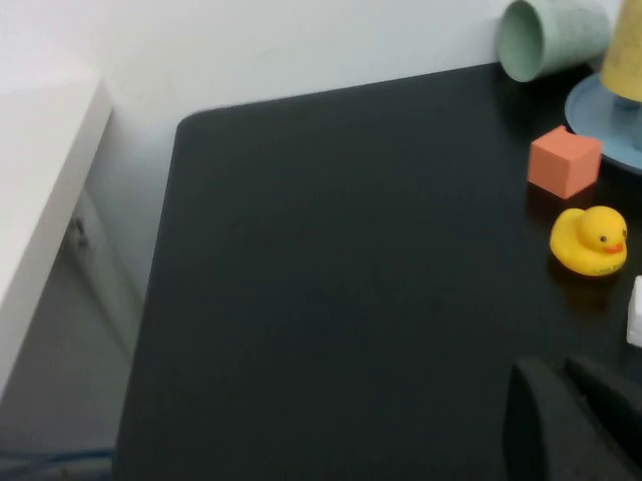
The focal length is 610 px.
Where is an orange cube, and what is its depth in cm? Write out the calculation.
Position in the image: (564, 161)
Edges: (530, 148), (596, 178)
Apparent size = sqrt((596 - 530)^2 + (178 - 148)^2) = 72 px
True size: about 6.2 cm
Depth = focal length * true size / apparent size = 610 * 6.2 / 72 = 52.5 cm
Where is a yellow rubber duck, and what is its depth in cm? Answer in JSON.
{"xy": [591, 242], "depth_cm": 41.8}
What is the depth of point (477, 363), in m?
0.38
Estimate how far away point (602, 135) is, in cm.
56.0
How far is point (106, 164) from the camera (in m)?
0.74
